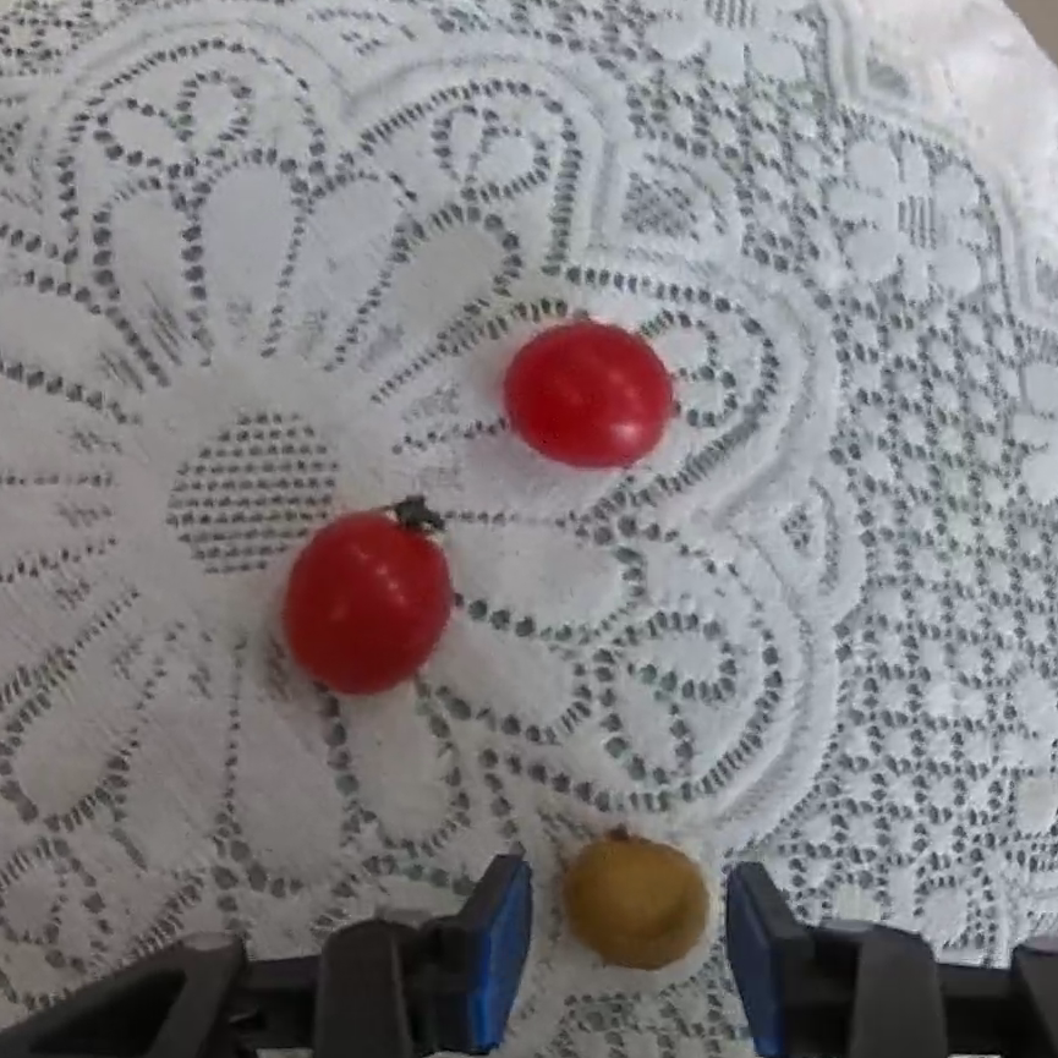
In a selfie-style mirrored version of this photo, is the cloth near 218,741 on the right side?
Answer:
yes
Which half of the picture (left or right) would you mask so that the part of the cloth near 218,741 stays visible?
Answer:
right
